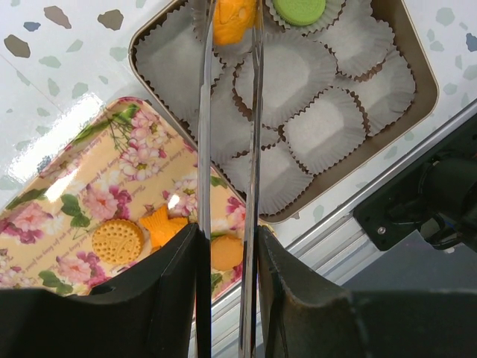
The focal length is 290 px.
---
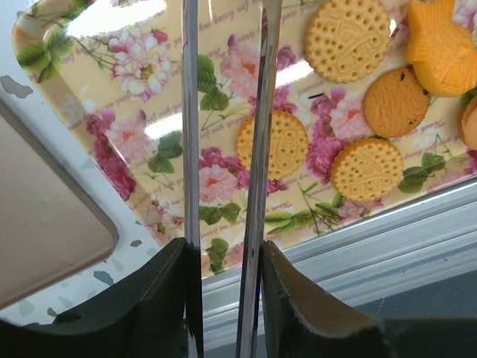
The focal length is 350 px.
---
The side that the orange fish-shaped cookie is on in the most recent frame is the right.
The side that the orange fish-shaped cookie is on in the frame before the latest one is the left.
